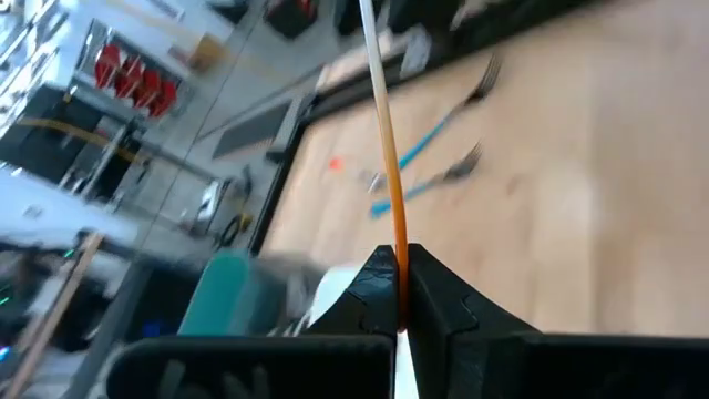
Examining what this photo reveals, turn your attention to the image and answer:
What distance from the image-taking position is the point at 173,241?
3542 millimetres

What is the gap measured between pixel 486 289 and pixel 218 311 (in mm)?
459

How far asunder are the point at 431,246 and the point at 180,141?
17.836 feet

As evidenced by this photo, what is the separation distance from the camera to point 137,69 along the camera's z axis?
4988mm

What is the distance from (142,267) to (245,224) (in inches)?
28.82

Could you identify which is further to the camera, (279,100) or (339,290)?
(279,100)

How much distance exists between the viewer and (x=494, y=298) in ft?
1.07

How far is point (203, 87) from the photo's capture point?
18.482ft

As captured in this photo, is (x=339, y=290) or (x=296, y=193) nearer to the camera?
(x=339, y=290)

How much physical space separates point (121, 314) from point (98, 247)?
744mm

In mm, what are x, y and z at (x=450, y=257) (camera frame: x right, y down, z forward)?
(98, 58, 379)

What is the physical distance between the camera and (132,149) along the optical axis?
2.65 metres

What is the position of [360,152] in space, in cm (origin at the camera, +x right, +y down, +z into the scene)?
(0.6, -8.2, 58.7)

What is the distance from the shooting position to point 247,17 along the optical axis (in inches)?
219.94

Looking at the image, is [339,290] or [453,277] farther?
[339,290]

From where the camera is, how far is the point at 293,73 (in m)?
3.58

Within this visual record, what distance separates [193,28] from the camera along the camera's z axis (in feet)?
17.67
